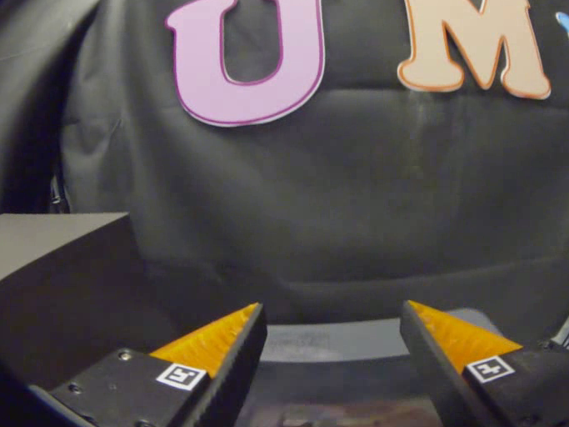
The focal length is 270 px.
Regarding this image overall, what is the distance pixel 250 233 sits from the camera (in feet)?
1.556

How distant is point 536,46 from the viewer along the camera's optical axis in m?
0.231

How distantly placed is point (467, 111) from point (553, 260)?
450 millimetres

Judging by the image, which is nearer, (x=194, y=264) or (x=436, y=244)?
(x=436, y=244)

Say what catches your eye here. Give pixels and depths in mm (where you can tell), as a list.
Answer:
- booth wall (347, 202): 417 mm
- washing machine lid (331, 419)

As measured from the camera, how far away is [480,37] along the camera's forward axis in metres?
0.253

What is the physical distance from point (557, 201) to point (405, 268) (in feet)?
1.206

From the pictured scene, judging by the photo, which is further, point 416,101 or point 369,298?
point 369,298

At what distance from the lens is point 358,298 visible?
481 millimetres

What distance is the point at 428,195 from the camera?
38.7 centimetres

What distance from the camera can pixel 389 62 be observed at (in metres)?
0.313

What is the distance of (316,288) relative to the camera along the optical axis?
0.493m

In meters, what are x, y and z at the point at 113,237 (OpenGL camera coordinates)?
(-0.160, -0.027, -0.216)

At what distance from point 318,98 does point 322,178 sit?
0.449 ft

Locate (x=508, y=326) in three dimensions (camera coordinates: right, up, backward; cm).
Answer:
(52.0, -33.7, -44.1)

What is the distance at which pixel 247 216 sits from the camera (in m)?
0.461

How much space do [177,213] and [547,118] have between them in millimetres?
729

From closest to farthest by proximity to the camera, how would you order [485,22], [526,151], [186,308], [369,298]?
[485,22] → [526,151] → [369,298] → [186,308]
